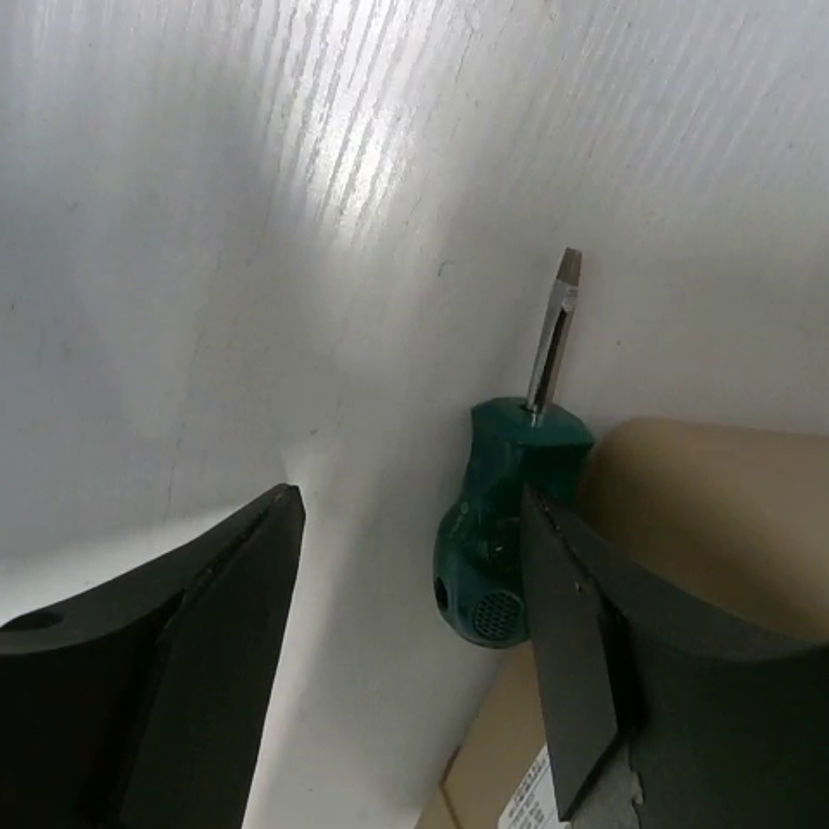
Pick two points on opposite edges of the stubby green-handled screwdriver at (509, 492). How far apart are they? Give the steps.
Real size ~ 8.6 cm
Opposite edges: (461, 635), (578, 294)
Size in the image = sqrt((578 - 461)**2 + (635 - 294)**2) = 361 px
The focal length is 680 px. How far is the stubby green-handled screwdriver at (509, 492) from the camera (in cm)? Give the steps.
Distance from the camera = focal length * real size / size in the image = 680 * 8.6 / 361 = 16.2 cm
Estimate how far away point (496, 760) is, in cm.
20.7
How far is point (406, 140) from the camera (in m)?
0.123
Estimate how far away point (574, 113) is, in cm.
13.3
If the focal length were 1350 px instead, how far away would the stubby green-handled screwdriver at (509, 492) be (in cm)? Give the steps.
Distance from the camera = focal length * real size / size in the image = 1350 * 8.6 / 361 = 32.2 cm
